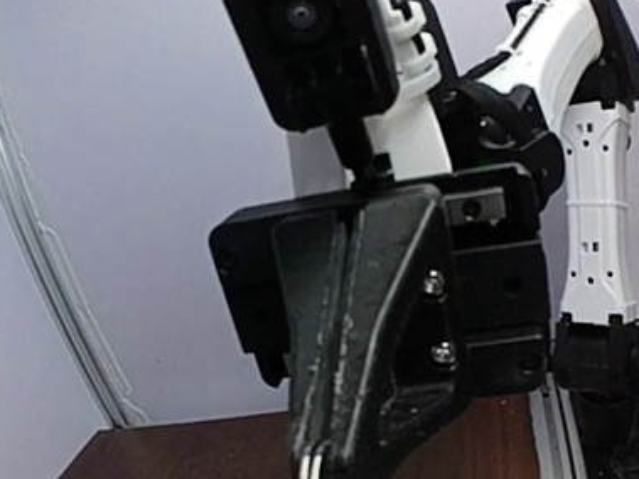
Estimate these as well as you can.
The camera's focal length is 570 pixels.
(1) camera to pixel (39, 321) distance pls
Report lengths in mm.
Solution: 847mm
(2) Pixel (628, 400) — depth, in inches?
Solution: 17.7in
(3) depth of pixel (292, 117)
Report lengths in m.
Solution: 0.147m
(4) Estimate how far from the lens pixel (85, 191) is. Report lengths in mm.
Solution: 811mm
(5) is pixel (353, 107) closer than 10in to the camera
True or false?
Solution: True
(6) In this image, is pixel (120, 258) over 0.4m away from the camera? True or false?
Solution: True
